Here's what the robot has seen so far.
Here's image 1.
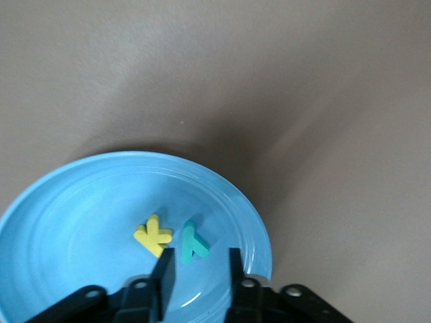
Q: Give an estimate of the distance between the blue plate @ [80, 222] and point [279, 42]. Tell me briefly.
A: They're about 19.4 cm apart.
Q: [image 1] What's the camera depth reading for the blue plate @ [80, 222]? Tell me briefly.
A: It's roughly 19.1 cm from the lens.
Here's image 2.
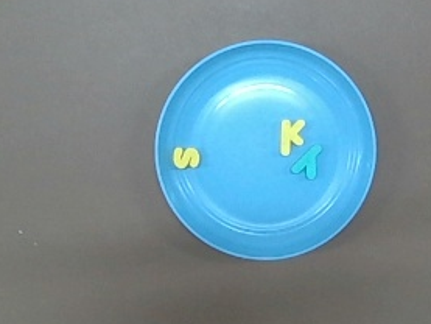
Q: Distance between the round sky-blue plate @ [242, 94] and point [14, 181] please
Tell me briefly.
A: I'd say 22.7 cm.
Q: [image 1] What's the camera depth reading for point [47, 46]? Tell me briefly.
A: Close to 16.4 cm.
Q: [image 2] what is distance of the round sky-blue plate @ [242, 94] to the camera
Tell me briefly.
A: Estimated at 55.0 cm.
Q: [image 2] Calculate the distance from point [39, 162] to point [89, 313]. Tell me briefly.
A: About 15.1 cm apart.
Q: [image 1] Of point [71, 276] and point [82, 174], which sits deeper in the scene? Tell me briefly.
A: The more distant is point [71, 276].
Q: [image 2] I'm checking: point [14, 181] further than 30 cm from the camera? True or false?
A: True
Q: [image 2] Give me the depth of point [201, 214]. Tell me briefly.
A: Depth: 55.7 cm.
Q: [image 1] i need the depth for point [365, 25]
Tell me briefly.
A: 18.9 cm from the camera.
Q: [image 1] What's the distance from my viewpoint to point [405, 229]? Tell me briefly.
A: 24.7 cm.
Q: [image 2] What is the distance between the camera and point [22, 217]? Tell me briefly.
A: Point [22, 217] sits about 57.6 cm away.
